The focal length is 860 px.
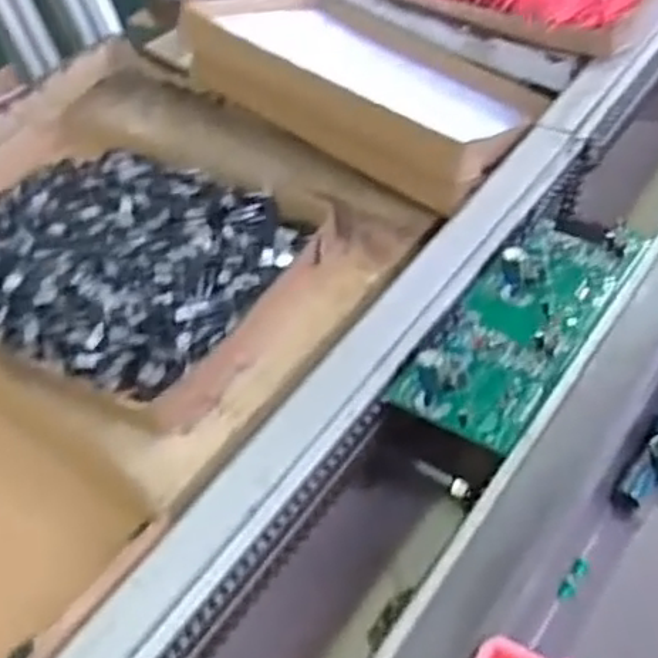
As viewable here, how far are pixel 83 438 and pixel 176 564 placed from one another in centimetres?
12.7

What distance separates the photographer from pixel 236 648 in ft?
1.988

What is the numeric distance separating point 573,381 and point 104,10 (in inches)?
35.99

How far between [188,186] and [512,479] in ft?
1.287

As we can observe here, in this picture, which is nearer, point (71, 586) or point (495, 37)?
point (71, 586)

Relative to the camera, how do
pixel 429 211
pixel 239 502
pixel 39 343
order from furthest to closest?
pixel 429 211
pixel 39 343
pixel 239 502

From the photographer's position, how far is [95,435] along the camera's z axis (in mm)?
609

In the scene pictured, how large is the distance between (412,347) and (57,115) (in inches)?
17.85

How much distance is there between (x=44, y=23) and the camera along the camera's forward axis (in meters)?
1.152

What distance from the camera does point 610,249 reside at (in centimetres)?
64.1

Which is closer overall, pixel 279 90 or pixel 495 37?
pixel 279 90

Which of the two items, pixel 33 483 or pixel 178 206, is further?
pixel 178 206

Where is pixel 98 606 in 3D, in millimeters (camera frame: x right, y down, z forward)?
(-132, 159, 527)

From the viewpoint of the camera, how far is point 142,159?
79.1cm

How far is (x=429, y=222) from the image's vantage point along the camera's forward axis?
0.738m

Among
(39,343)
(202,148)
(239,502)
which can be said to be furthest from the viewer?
(202,148)

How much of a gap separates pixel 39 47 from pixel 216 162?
0.492m

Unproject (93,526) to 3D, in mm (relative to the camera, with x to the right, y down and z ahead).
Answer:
(-150, 125, 581)

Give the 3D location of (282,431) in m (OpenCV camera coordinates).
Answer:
(-0.030, 0.066, 0.582)

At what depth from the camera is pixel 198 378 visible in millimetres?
641

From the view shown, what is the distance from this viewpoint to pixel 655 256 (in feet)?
2.013

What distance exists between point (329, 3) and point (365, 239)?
328mm

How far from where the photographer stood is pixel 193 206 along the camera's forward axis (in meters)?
0.728
